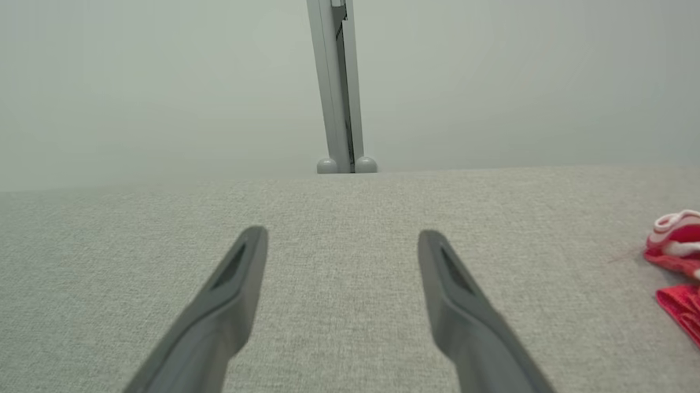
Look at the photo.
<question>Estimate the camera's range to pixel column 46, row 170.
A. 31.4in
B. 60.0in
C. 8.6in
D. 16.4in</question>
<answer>A. 31.4in</answer>
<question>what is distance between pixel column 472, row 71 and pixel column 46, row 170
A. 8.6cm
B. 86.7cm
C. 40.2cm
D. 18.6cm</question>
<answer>B. 86.7cm</answer>
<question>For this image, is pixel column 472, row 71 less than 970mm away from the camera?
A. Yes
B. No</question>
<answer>A. Yes</answer>
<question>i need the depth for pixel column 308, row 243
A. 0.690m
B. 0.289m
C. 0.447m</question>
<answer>B. 0.289m</answer>
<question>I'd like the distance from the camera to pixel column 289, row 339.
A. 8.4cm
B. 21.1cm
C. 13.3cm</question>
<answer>B. 21.1cm</answer>
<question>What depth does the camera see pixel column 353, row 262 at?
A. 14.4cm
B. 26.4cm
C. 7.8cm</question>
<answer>B. 26.4cm</answer>
